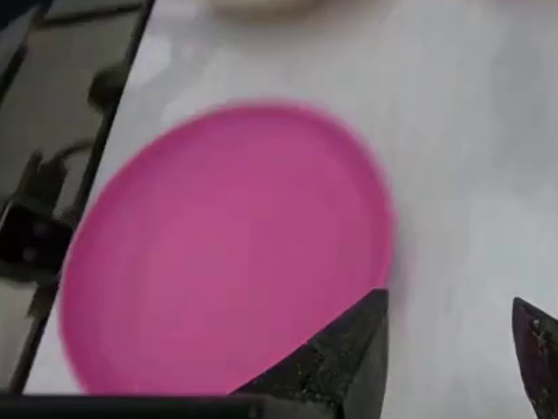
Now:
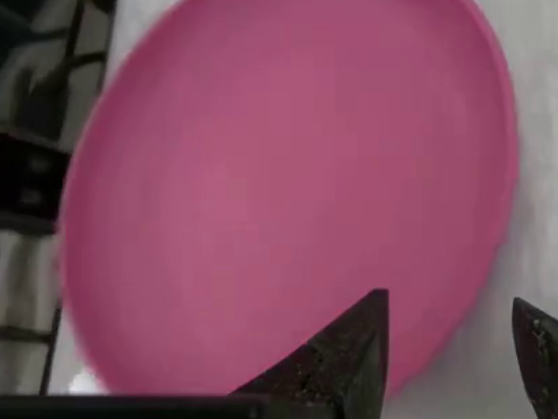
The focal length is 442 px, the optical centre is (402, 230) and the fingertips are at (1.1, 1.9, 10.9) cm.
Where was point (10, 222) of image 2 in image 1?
out of view
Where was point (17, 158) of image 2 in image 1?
[24, 223]
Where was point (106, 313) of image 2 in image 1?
[90, 343]
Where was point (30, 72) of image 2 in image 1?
[39, 158]
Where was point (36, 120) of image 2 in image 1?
[43, 193]
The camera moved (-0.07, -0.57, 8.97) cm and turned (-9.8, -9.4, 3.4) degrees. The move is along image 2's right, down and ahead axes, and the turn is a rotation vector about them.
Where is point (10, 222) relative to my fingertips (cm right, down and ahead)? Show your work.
In image 1: out of view, so can't triangulate
Depth by eye ≈ 21.2 cm
Right of the camera ≈ -19.1 cm
Down from the camera ≈ -0.4 cm
From the fingertips = (right, down, depth) − fingertips = (-19.1, -0.4, 21.2) − (1.1, 1.9, 10.9) = (-20.2, -2.3, 10.3) cm
Would closing now pinch that exact spot? no
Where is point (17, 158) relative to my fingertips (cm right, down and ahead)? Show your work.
In image 1: (24, 223)
Lens distortion: small
Corrected for the turn = (24, 223) rotated by (9.8, 9.4, -3.4) degrees = (129, 170)
Parallax in x = 129 − 17 = 112 px
Pixels from centre = 129 − 402 = -273 px
Depth = (focal length × move right − pixels from centre × move ahead) / parallax = (442 × (-0.07) − (-273) × 8.97) / 112 = (-30.94 − (-2448.81)) / 112 = 2417.87 / 112 = 21.6 cm
Right of the camera ≈ -19.1 cm
Down from the camera ≈ -3.5 cm
From the fingertips = (right, down, depth) − fingertips = (-19.1, -3.5, 21.6) − (1.1, 1.9, 10.9) = (-20.2, -5.4, 10.7) cm
Would closing now pinch that exact spot? no
